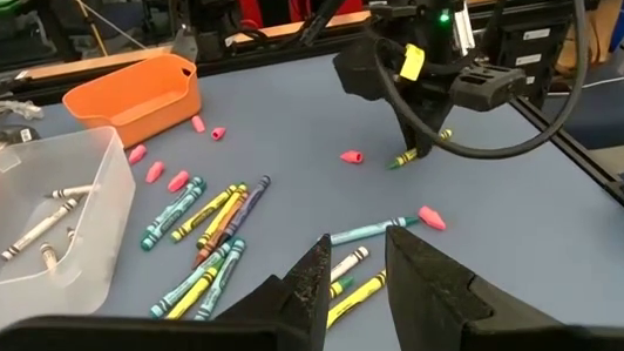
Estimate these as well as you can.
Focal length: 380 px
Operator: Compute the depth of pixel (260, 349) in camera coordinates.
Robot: 1.3 inches
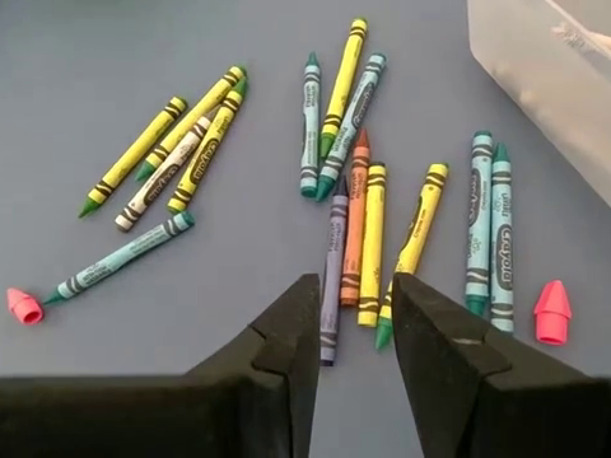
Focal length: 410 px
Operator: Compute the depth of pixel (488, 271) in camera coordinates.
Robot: 6.8 inches
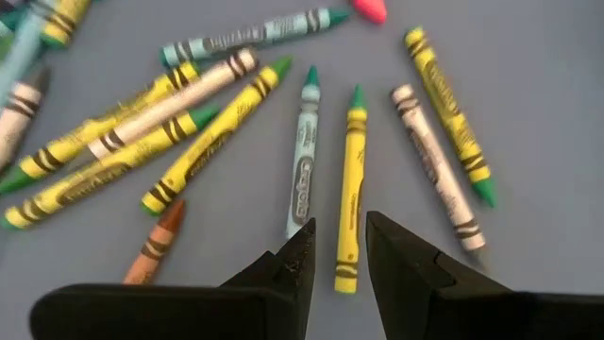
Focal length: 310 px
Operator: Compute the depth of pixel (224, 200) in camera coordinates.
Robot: 5.1 inches
